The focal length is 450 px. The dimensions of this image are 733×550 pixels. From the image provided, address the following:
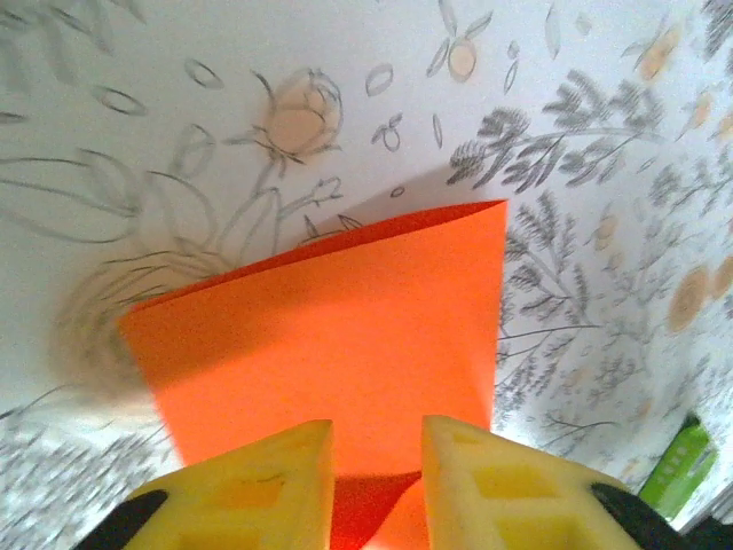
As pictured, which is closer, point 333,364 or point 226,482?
point 226,482

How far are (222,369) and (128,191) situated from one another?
4.5 centimetres

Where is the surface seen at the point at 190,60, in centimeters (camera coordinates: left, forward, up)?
(3.4, 8.3, 4.0)

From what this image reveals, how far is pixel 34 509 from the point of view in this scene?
9.4 cm

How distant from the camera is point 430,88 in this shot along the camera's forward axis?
11.2 cm

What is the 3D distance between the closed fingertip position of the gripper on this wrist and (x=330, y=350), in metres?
0.031

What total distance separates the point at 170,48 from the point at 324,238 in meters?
0.050

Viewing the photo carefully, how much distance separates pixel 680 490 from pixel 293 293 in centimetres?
33.2

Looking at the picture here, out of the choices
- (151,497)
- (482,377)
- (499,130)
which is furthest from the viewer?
(482,377)

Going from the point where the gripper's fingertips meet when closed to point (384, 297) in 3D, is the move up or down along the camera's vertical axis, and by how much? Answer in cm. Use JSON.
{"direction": "up", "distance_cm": 2.8}

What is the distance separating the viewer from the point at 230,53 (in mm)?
86

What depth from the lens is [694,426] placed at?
11.77 inches

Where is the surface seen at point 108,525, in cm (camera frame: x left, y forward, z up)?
(3.4, 5.7, -3.2)

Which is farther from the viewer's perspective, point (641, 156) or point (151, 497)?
point (641, 156)

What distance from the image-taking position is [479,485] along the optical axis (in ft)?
0.218

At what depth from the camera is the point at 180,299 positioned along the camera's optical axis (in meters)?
0.095

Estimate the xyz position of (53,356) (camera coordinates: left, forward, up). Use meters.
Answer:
(0.062, 0.086, -0.016)

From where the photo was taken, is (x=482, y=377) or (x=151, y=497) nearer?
(x=151, y=497)

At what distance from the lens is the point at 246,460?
0.073m

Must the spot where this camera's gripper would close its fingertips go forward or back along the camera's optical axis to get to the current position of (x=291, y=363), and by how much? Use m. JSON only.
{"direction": "forward", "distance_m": 0.020}

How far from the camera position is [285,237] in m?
0.104

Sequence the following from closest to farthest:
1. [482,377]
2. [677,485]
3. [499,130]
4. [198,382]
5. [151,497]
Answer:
[151,497]
[198,382]
[499,130]
[482,377]
[677,485]

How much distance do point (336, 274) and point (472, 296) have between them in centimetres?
5.0

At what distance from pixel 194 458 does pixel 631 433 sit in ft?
0.829

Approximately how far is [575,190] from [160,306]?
0.138 m

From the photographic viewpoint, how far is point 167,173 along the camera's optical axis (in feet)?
0.284

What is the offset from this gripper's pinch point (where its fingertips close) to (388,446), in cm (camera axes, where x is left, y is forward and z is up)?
(-0.4, 4.8, -2.0)
